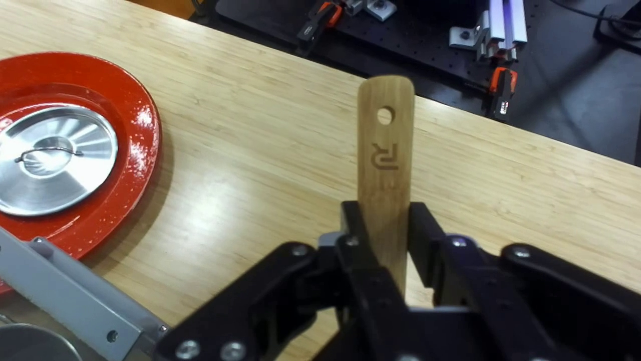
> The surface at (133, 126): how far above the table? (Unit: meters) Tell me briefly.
It's 0.016 metres up.
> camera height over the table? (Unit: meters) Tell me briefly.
It's 0.313 metres up.
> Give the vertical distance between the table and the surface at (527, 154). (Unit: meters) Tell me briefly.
Its height is 0.000 metres.
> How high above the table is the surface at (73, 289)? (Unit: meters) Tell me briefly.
It's 0.076 metres up.
